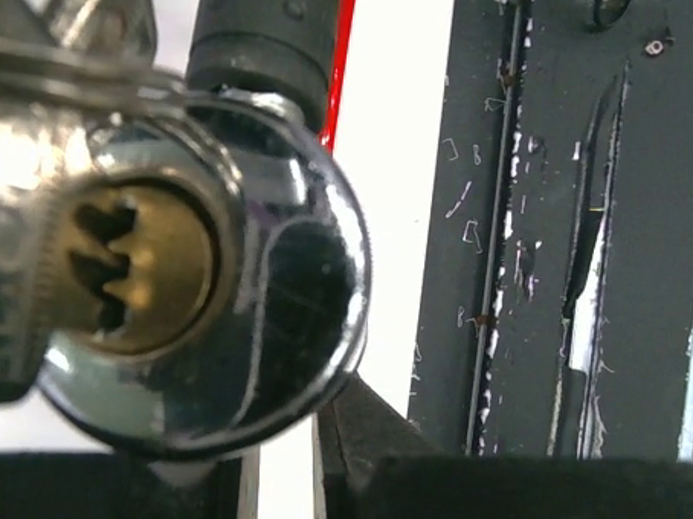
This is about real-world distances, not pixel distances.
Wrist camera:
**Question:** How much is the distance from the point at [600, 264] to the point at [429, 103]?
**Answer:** Straight line: 14.0 cm.

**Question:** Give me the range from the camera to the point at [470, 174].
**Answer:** I'd estimate 37.4 cm.

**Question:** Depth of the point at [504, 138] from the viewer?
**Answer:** Around 37.4 cm.

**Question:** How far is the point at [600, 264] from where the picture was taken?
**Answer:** Looks like 36.3 cm.

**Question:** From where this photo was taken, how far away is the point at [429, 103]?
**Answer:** That's 35.5 cm.

